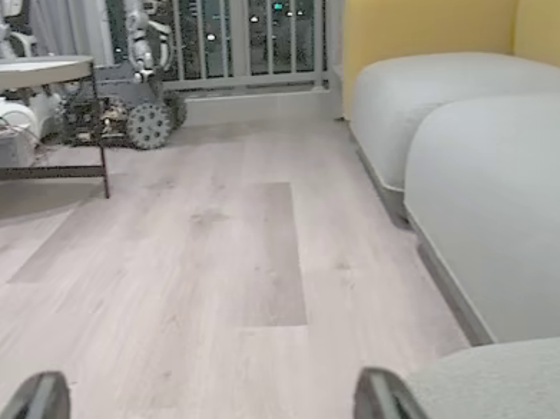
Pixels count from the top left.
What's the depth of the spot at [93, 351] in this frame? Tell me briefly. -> In camera coordinates, the spot at [93, 351] has a depth of 136.1 cm.
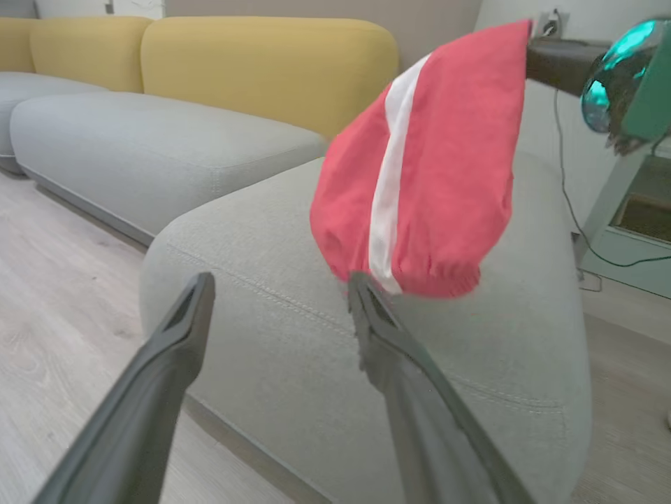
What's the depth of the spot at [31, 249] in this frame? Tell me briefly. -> In camera coordinates, the spot at [31, 249] has a depth of 91.3 cm.
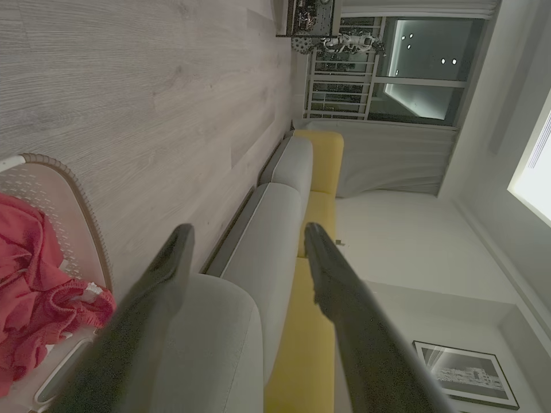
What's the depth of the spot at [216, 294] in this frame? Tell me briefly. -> In camera coordinates, the spot at [216, 294] has a depth of 72.5 cm.
